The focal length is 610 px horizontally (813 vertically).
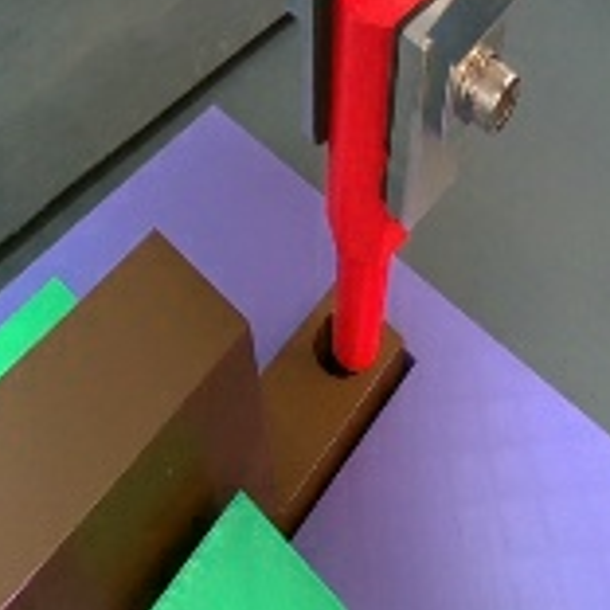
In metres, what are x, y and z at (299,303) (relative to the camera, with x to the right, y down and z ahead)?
(-0.002, -0.001, 0.224)

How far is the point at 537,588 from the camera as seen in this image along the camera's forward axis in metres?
0.173

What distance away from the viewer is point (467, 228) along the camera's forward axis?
30.8cm

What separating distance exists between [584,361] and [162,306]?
0.211m

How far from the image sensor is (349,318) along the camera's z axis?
0.180 metres

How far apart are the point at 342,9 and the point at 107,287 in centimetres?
6.4

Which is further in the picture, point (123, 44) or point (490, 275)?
point (123, 44)

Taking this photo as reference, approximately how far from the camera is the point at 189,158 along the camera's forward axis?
263 mm

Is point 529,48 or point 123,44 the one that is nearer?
point 123,44

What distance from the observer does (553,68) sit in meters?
0.365

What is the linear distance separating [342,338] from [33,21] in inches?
9.07

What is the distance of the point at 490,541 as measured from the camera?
18.0 cm

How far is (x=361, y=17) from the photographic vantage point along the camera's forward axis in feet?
0.392

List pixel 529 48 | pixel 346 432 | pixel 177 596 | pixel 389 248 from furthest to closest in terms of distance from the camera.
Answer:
pixel 529 48 > pixel 346 432 > pixel 389 248 > pixel 177 596

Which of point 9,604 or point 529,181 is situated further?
point 529,181

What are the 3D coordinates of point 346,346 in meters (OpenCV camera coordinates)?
(0.013, 0.009, 0.189)

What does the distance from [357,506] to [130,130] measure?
0.225m

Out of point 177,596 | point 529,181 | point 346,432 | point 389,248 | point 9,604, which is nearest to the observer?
point 9,604

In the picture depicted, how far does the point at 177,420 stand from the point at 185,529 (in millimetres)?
29

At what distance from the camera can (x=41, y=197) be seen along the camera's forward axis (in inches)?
12.58

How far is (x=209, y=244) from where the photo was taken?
0.240 meters

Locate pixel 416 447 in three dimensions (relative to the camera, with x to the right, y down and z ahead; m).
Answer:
(0.036, 0.034, 0.195)

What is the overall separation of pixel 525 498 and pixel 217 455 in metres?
0.102
